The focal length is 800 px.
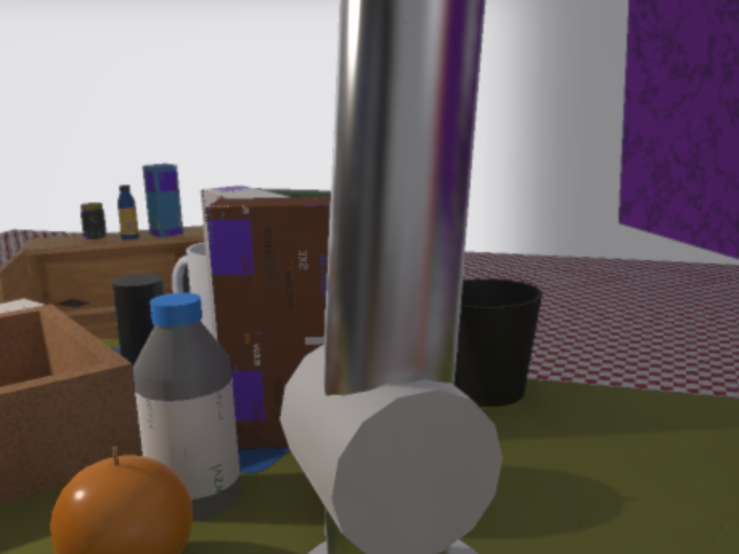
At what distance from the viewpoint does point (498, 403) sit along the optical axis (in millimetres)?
659

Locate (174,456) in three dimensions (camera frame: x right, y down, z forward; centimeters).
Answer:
(-11.9, 11.0, 50.0)

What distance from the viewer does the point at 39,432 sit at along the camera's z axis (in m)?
0.55

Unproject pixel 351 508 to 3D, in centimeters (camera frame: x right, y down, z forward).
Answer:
(-0.7, 9.3, 32.3)

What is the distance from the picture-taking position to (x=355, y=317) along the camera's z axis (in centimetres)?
33.2

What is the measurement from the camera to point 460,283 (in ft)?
1.13

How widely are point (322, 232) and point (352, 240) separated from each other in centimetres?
23.4

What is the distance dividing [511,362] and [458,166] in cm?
35.2

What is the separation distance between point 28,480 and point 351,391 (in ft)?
1.03

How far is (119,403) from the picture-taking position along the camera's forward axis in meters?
0.58

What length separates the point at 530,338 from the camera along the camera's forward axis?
653mm

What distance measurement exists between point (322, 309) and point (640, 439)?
0.26 metres

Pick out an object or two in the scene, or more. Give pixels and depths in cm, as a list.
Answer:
- cylinder [135,312]: 77.1 cm
- cup [495,339]: 63.5 cm
- box [267,301]: 57.3 cm

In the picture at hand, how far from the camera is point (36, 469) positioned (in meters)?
0.55

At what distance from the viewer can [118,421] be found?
57.7cm
